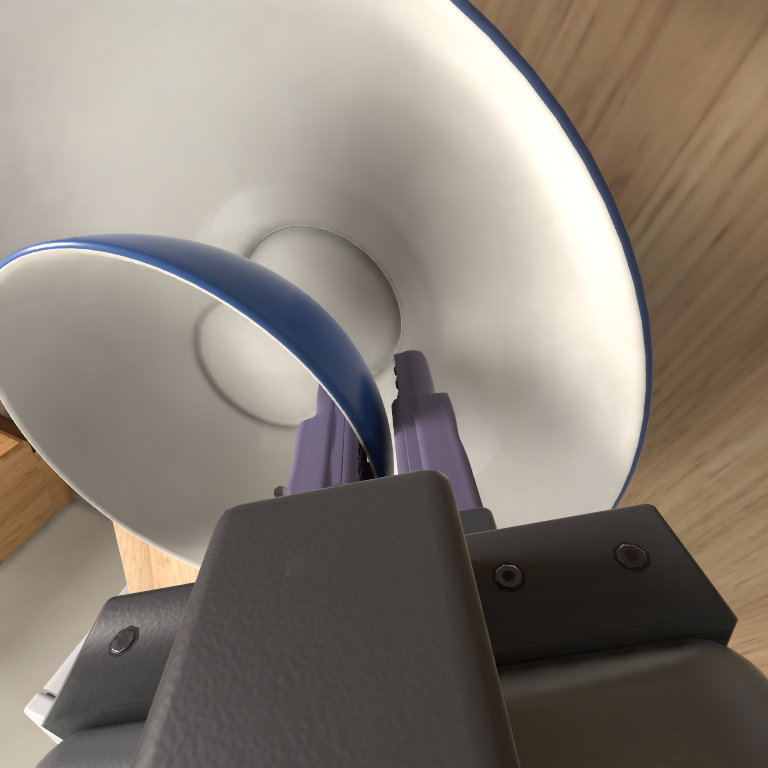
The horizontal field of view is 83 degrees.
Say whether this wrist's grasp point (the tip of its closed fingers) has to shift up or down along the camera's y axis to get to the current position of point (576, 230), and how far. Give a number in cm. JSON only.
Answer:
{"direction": "up", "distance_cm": 4.3}

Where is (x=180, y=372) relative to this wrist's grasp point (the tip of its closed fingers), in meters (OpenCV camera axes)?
(-0.093, -0.008, 0.043)

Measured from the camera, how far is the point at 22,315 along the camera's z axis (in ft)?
0.473

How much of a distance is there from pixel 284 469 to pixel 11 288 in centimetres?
12.4

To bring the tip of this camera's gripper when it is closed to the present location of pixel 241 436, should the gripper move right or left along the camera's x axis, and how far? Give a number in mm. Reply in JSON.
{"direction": "left", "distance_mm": 69}

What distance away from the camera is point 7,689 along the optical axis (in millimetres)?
1734

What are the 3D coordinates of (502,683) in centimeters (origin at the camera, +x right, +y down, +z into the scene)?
(1.4, 3.7, 5.3)

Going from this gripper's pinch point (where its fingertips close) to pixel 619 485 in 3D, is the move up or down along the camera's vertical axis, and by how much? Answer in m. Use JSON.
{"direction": "down", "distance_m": 0.030}

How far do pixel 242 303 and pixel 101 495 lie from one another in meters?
0.143

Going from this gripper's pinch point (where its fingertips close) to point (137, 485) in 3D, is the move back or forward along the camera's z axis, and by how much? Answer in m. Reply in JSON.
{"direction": "forward", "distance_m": 0.041}

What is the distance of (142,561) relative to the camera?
54.9cm

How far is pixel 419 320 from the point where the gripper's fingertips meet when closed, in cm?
6.7

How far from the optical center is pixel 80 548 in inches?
85.57

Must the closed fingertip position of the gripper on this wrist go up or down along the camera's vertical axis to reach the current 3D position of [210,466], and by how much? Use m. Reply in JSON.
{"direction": "down", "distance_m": 0.038}

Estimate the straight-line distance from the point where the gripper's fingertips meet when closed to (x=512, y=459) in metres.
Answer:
0.082

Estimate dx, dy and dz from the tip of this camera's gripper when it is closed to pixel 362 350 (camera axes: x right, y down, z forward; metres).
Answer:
(-0.011, -0.021, 0.088)

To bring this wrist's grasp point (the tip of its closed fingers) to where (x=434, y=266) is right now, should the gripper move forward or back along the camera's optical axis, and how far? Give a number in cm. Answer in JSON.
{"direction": "forward", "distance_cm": 3.0}

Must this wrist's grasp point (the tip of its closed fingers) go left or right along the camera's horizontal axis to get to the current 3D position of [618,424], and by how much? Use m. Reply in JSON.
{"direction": "right", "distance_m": 0.073}

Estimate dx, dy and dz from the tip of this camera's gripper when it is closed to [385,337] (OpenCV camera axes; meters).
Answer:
(0.002, -0.028, 0.079)

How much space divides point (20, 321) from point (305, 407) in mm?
108
